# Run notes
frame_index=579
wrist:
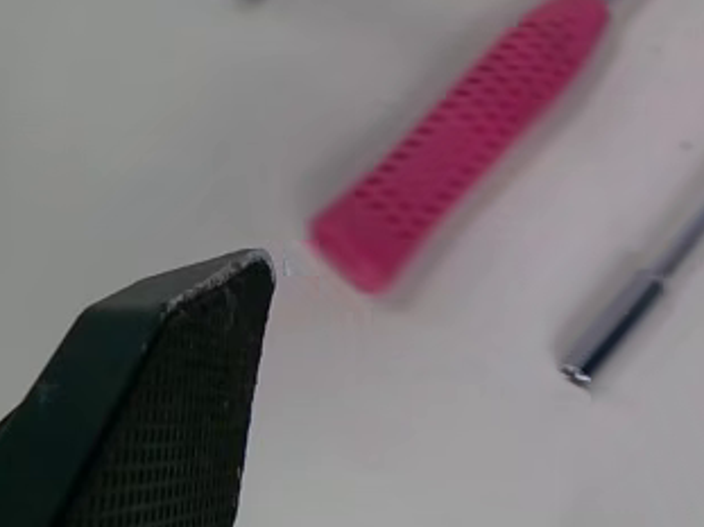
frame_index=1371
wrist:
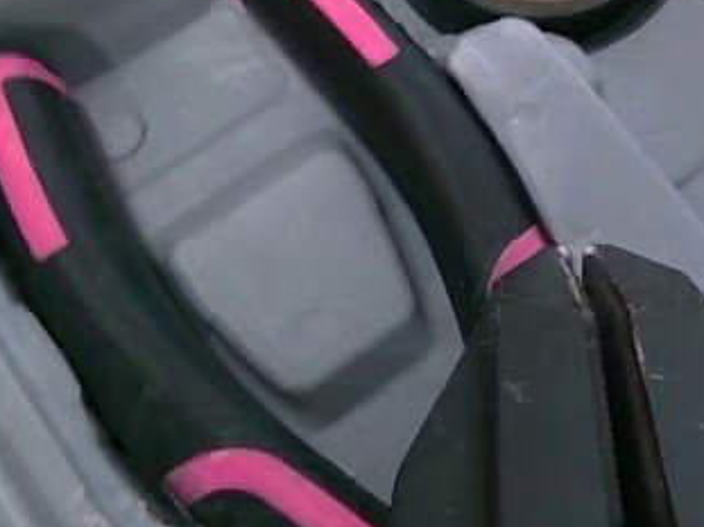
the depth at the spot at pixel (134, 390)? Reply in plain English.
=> The spot at pixel (134, 390) lies at roughly 10.0 centimetres from the camera.
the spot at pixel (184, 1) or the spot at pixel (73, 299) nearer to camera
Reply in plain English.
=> Of the spot at pixel (184, 1) and the spot at pixel (73, 299), the shallower in depth is the spot at pixel (73, 299).
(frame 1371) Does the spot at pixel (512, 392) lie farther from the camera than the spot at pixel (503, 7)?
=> no
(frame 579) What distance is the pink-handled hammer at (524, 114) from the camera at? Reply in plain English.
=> From the look of it, the pink-handled hammer at (524, 114) is 21.4 centimetres from the camera.
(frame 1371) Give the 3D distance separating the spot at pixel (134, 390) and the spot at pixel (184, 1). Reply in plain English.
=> The estimated distance from the spot at pixel (184, 1) to the spot at pixel (134, 390) is 5.5 centimetres.
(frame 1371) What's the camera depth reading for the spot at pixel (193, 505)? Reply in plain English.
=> The estimated depth of the spot at pixel (193, 505) from the camera is 9.6 centimetres.
